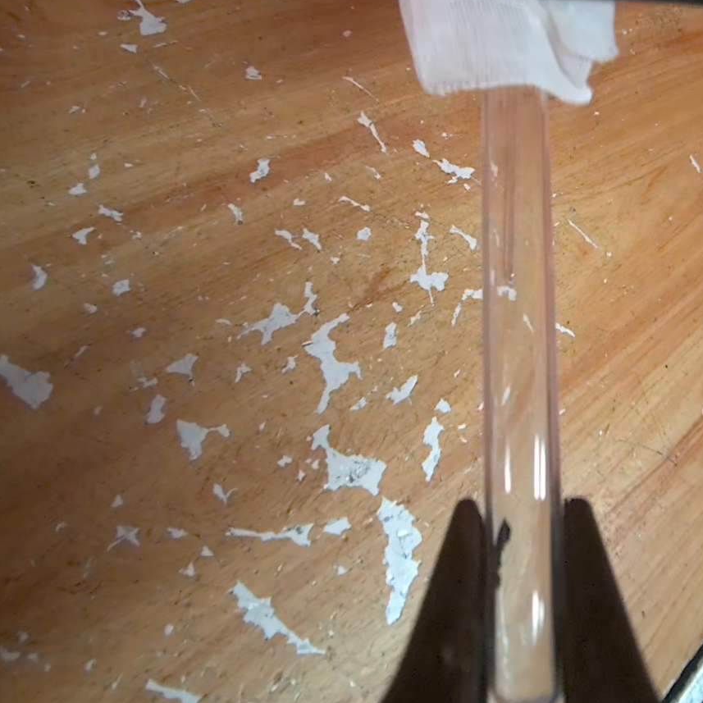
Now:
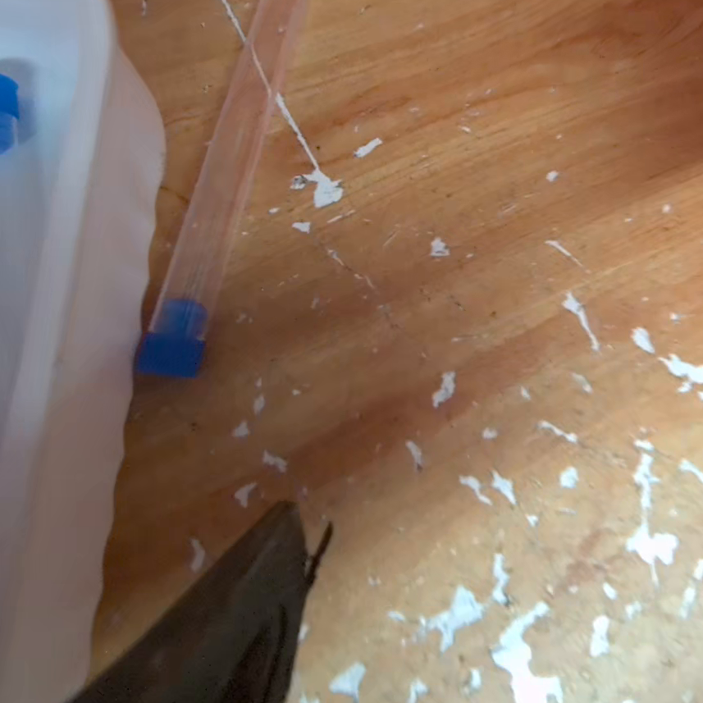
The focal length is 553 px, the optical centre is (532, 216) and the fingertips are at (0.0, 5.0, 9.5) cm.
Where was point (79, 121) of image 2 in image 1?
out of view
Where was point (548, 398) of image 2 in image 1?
[347, 181]
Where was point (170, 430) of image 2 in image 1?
[8, 186]
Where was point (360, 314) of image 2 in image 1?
[184, 114]
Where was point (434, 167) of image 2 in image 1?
[247, 17]
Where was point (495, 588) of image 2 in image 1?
[306, 304]
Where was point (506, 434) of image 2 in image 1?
[313, 203]
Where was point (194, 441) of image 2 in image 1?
[33, 195]
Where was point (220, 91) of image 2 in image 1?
out of view
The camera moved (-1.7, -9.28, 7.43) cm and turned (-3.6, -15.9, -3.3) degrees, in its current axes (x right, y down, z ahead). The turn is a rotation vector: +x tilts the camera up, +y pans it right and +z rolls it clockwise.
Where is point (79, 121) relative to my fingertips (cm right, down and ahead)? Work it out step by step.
Match in image 1: out of view, so can't triangulate
Depth ≈ 12.1 cm
Right of the camera ≈ -10.0 cm
Down from the camera ≈ -1.9 cm
From the fingertips = (right, down, depth) − fingertips = (-10.0, -1.9, 12.1) − (0.0, 5.0, 9.5) = (-10.0, -6.9, 2.6) cm
Between the fingers? no
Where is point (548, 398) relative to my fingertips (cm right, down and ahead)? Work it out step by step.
Match in image 1: (347, 181)
Lens distortion: small
With the camera's turn undone = (347, 181) rotated by (3.6, 15.9, 3.3) degrees = (509, 143)
Disparity in y = 143 − 398 = -255 px
Pixels from centre = 143 − 216 = -73 px
Depth = (focal length × move down − pixels from centre × move ahead) ÷ disparity = (553 × (-9.28) − (-73) × 7.43) ÷ (-255) = (-5131.84 − (-542.39)) ÷ (-255) = -4589.45 ÷ (-255) = 18.0 cm
Right of the camera ≈ 0.5 cm
Down from the camera ≈ 5.5 cm
From the fingertips = (right, down, depth) − fingertips = (0.5, 5.5, 18.0) − (0.0, 5.0, 9.5) = (0.5, 0.5, 8.5) cm
Between the fingers? no
